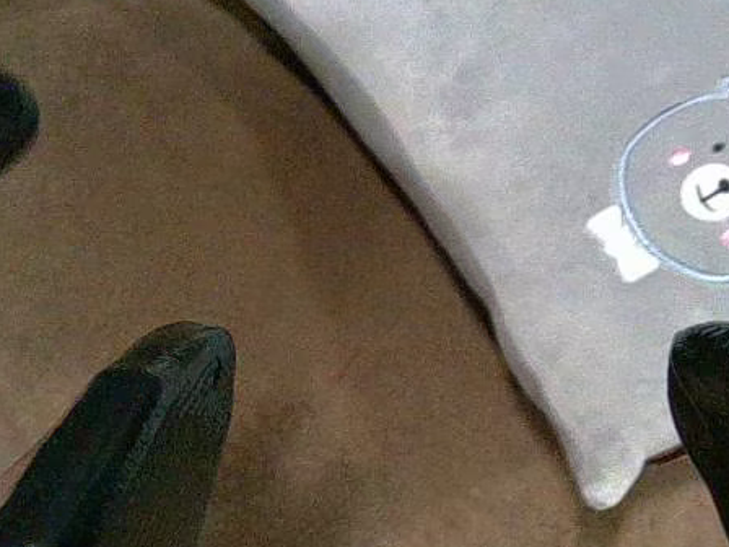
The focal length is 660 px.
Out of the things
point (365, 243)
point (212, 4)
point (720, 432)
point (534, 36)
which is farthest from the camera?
point (212, 4)

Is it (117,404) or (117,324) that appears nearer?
(117,404)

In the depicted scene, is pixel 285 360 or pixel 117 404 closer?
pixel 117 404

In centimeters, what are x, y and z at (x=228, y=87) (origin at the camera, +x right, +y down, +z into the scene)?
(-8.2, -11.3, 40.9)

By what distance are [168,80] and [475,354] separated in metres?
0.252

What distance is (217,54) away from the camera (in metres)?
0.425

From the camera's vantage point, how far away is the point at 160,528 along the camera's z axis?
0.073 metres

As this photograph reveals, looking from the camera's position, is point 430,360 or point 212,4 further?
point 212,4

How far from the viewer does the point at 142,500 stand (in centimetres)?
6.8

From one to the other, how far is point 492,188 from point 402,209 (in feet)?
0.391

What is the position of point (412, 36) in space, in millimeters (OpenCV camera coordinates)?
(20, -100, 280)

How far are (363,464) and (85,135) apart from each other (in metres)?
0.250

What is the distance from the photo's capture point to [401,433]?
30.8cm

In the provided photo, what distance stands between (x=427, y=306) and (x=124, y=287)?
6.14 inches

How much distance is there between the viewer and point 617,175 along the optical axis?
0.751 feet

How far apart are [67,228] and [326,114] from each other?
0.157 metres

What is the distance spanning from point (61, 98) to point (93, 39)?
0.178ft

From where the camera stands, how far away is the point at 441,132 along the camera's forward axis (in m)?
0.264

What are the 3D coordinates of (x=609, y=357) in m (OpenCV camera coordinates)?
(0.082, 0.028, 0.218)

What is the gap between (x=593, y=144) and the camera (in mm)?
235

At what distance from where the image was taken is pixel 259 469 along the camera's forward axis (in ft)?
1.001

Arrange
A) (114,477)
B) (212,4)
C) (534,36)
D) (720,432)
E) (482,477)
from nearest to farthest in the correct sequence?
1. (114,477)
2. (720,432)
3. (534,36)
4. (482,477)
5. (212,4)

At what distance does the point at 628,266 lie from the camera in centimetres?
21.9
